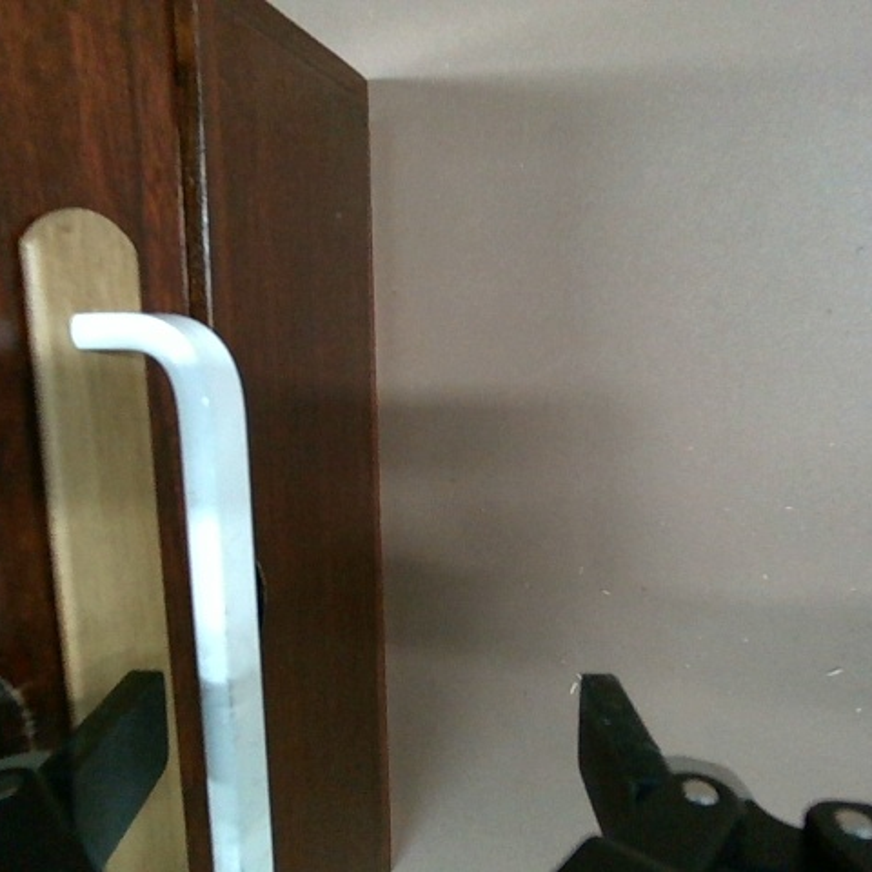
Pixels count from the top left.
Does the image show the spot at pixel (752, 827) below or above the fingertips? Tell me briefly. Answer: The spot at pixel (752, 827) appears below the fingertips in the image.
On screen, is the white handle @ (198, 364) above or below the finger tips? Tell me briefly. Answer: The white handle @ (198, 364) appears above the finger tips in the frame.
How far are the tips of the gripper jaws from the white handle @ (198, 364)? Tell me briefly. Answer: The straight-line distance between the gripper tips and the white handle @ (198, 364) is 0.089 m.
